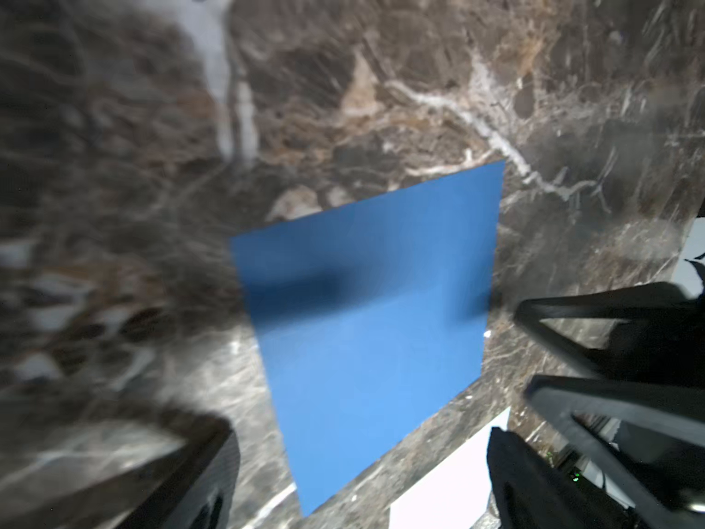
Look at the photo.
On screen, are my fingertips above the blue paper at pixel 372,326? no
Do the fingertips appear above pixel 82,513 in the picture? yes
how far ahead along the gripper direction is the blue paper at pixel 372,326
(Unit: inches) 1.4
